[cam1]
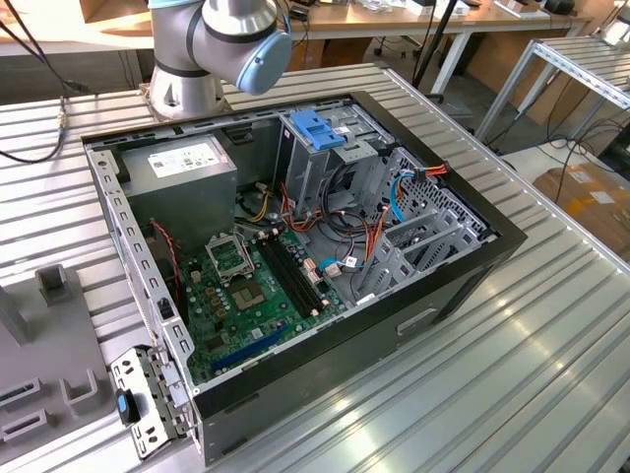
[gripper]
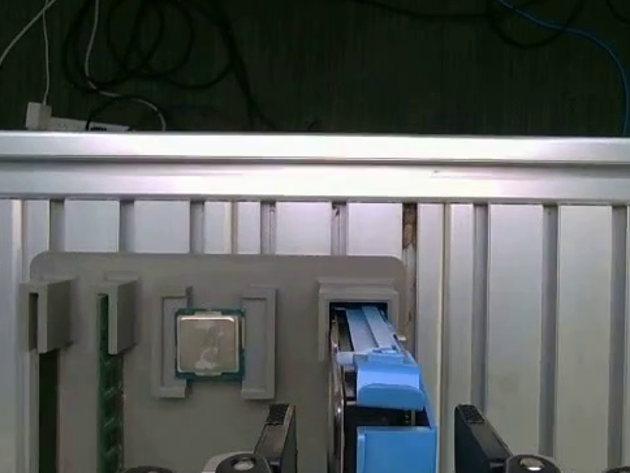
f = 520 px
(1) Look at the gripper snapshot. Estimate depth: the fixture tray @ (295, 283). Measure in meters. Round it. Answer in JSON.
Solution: {"answer_m": 0.28}
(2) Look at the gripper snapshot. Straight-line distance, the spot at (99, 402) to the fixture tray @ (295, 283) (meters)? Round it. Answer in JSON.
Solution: {"answer_m": 0.11}
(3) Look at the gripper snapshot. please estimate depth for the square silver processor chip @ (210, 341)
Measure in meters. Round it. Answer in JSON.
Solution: {"answer_m": 0.28}
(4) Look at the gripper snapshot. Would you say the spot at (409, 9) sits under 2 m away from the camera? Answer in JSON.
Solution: {"answer": true}
